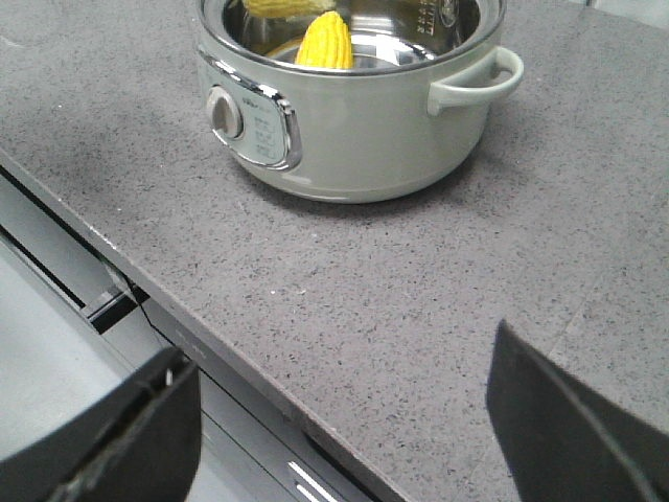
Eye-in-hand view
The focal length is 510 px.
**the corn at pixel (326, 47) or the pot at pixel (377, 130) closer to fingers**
the pot

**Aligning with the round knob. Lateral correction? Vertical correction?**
left 8.4 cm, up 2.3 cm

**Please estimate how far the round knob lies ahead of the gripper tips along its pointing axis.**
approx. 28.9 cm

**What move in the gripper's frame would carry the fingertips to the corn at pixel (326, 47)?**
left 1.0 cm, up 6.9 cm, forward 35.9 cm

